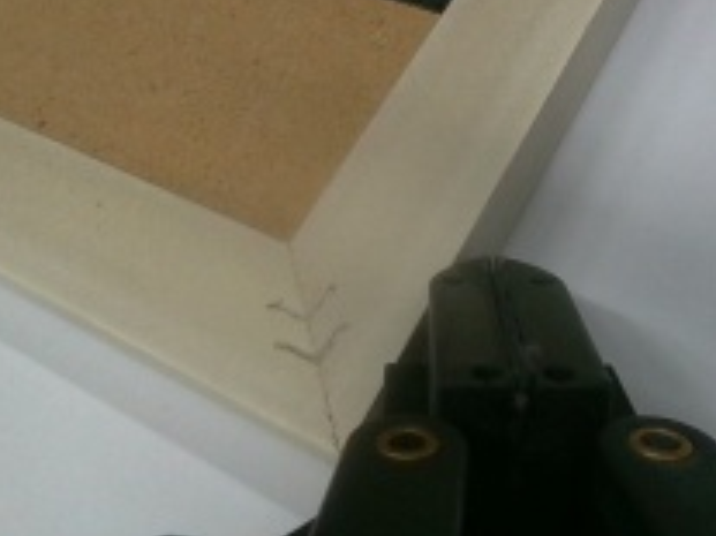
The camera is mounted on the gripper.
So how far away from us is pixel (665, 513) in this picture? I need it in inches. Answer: 2.3 in
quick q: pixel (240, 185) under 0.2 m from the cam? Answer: yes
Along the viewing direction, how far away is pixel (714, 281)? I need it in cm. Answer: 12.1 cm
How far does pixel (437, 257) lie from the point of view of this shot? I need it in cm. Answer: 11.3 cm
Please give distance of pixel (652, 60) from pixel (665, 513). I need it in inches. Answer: 4.1 in
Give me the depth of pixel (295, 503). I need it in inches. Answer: 3.9 in
